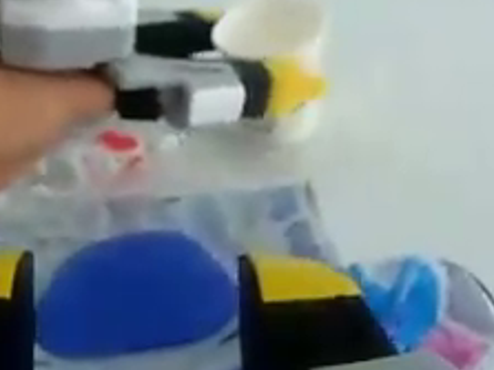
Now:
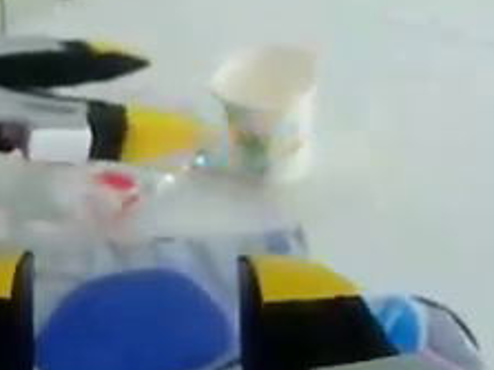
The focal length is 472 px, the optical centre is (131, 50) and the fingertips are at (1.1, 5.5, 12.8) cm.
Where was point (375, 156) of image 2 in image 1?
[383, 112]
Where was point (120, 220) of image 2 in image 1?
[123, 182]
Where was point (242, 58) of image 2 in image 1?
[246, 9]
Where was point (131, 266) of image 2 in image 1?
[135, 229]
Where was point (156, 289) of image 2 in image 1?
[160, 252]
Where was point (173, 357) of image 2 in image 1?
[178, 326]
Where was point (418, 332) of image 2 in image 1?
[437, 297]
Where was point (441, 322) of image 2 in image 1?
[463, 284]
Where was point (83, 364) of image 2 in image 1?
[83, 335]
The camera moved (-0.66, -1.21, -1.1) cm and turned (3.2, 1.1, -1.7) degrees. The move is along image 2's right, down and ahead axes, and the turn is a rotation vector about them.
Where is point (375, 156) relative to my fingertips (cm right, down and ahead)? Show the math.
Match in image 1: (383, 112)
Lens distortion: too large to triangulate
Estimated depth ≈ 31.0 cm
Right of the camera ≈ 18.1 cm
Down from the camera ≈ 7.8 cm
Offset = (right, down, depth) - fingertips = (18.1, 7.8, 31.0) - (1.1, 5.5, 12.8) = (17.0, 2.3, 18.2) cm
Between the fingers? no
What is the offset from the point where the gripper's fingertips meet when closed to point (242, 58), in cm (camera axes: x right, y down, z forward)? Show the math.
Match in image 1: (246, 9)
Lens distortion: too large to triangulate
Estimated depth ≈ 33.0 cm
Right of the camera ≈ 8.0 cm
Down from the camera ≈ 0.6 cm
Offset = (right, down, depth) - fingertips = (8.0, 0.6, 33.0) - (1.1, 5.5, 12.8) = (6.9, -4.9, 20.2) cm
Between the fingers? no
